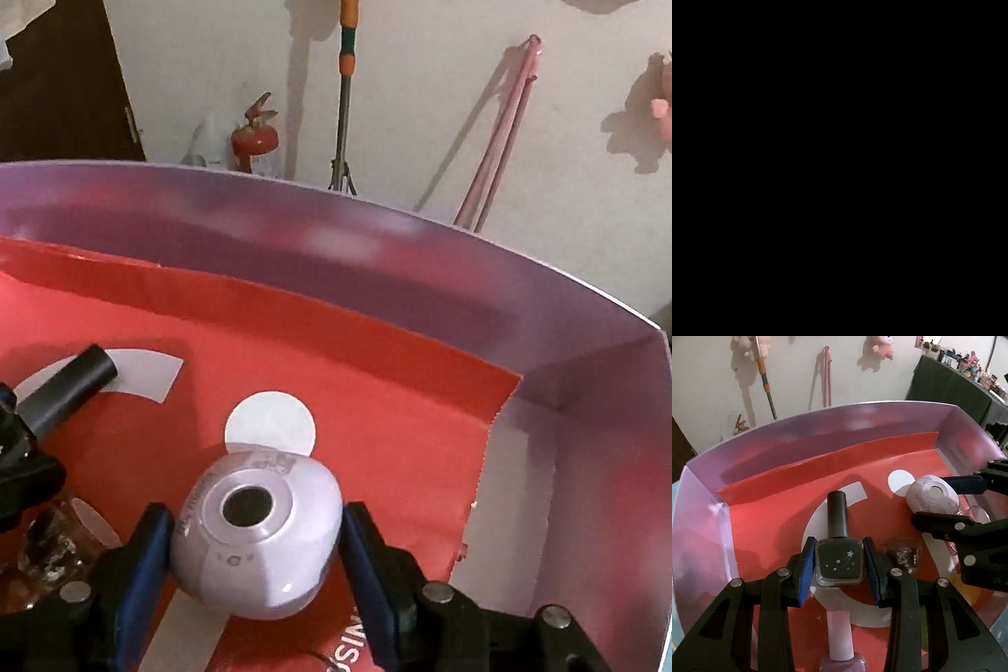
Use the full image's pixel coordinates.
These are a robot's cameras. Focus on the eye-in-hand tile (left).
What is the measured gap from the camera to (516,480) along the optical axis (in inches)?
5.78

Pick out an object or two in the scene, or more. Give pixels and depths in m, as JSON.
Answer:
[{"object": "round lilac jar", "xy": [258, 534], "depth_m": 0.094}]

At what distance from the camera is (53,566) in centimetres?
8.8

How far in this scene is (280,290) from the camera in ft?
0.462

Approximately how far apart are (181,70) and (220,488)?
1.235 meters

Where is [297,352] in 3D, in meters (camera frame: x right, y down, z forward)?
(-0.014, 0.006, 0.157)

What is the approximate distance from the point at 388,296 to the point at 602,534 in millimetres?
107

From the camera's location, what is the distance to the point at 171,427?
0.462 feet

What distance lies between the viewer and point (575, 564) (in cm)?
10.9

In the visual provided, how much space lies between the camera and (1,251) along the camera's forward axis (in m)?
0.158

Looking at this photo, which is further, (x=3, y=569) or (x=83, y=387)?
(x=83, y=387)

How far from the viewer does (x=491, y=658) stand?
0.060 metres

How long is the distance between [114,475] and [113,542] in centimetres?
3.1

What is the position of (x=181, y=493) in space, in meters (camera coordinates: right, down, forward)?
(-0.052, 0.054, 0.128)

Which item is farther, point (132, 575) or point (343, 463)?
point (343, 463)

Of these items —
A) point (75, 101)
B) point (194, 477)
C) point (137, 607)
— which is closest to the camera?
point (137, 607)

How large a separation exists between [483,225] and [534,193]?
19.1 centimetres

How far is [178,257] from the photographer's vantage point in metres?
0.151
